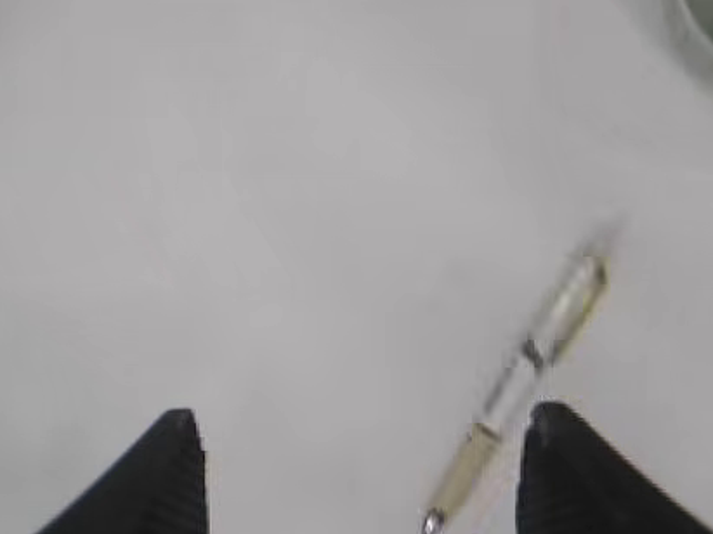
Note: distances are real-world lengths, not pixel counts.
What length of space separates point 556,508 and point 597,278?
24.9cm

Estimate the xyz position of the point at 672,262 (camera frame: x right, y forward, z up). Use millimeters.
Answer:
(123, 331, 2)

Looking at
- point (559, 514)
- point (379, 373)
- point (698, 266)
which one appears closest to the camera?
point (559, 514)

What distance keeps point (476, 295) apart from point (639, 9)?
12.9 cm

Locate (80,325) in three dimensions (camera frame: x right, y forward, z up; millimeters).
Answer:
(-125, 391, -26)

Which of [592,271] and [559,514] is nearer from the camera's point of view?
[559,514]

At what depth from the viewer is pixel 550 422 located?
112 mm

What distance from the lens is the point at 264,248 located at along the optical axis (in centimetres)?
36.9

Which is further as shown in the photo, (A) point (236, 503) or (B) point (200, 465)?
(A) point (236, 503)

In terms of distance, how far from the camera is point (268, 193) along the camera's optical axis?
1.207 feet

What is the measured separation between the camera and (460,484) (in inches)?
13.56

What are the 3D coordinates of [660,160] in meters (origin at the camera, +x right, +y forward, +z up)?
(0.118, 0.332, 0.042)

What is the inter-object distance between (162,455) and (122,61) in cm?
31.4

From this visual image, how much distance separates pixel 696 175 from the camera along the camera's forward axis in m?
0.329

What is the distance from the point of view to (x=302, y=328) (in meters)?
0.366

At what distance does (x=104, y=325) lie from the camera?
1.272 feet

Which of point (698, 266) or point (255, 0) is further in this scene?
point (255, 0)

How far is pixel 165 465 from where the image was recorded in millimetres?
99

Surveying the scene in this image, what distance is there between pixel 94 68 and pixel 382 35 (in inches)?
5.22

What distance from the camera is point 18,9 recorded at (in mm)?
393

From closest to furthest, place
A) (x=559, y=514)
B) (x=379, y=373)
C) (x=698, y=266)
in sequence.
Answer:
(x=559, y=514) < (x=698, y=266) < (x=379, y=373)

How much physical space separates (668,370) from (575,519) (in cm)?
25.9

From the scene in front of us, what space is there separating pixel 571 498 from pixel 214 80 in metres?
0.310
